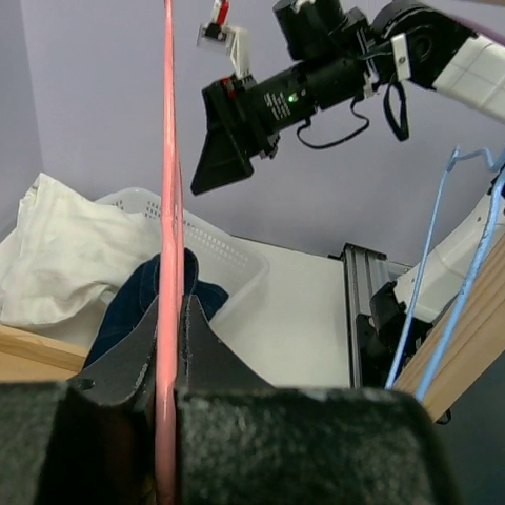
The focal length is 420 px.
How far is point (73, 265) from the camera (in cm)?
61.9
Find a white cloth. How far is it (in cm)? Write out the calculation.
Position in the image: (83, 246)
Edges: (48, 326), (98, 204)
Apparent size = √((98 - 48)² + (326 - 204)²) = 132 px
True size ≈ 20.6 cm
Distance from the camera = focal length · true size / apparent size = 420 · 20.6 / 132 = 65.5 cm
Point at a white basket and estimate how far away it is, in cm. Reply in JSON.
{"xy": [230, 265], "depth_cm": 76.4}
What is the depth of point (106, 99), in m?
0.865
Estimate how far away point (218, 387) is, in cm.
7.2
